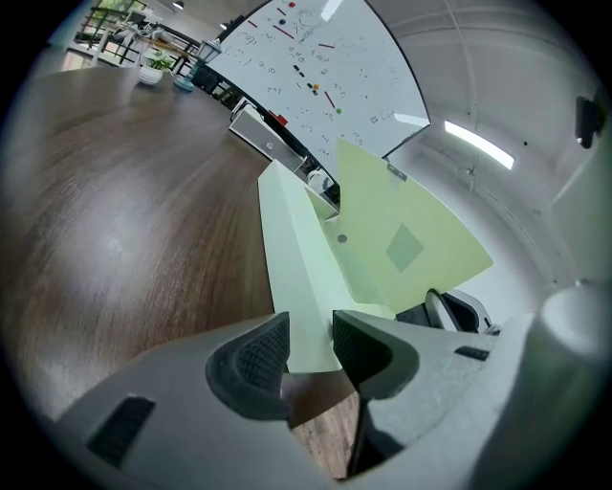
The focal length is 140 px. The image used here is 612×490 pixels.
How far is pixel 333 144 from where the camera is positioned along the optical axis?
80.8 centimetres

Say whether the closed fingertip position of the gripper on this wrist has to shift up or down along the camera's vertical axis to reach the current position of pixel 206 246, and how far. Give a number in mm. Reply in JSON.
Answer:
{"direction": "up", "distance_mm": 49}

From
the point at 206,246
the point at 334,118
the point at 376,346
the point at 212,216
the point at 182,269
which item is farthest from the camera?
the point at 334,118

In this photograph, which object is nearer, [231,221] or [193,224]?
[193,224]

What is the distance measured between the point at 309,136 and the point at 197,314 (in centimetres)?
95.7

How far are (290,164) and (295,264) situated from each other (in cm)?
41.0

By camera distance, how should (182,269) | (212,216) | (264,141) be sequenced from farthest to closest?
1. (264,141)
2. (212,216)
3. (182,269)

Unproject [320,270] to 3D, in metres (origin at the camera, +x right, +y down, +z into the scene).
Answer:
(0.012, 0.028, 0.138)

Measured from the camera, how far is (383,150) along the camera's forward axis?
865 mm

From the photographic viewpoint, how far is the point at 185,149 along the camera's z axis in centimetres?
15.2

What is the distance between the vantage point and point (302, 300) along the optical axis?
11.6 cm

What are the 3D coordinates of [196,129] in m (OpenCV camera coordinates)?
(-0.216, -0.216, 0.194)

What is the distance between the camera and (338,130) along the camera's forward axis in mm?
742

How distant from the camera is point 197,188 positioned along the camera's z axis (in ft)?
0.458

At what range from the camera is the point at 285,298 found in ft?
0.421

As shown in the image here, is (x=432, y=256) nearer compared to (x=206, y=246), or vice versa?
(x=206, y=246)

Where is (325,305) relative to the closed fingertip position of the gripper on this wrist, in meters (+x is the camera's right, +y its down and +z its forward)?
(0.006, -0.001, 0.001)

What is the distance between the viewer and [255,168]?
0.289 metres

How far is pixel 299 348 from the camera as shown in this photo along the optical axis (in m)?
0.105

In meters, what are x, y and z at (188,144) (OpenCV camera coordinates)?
(-0.187, -0.153, 0.161)

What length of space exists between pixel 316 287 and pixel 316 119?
92.7 cm

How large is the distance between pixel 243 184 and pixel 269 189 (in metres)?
0.047

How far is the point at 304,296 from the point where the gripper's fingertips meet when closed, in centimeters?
1.5

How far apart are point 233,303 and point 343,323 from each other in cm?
8.6

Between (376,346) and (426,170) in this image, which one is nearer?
(376,346)

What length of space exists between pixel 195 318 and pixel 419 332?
0.423 feet

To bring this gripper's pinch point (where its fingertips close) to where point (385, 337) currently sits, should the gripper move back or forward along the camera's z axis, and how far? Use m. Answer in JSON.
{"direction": "back", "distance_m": 0.057}
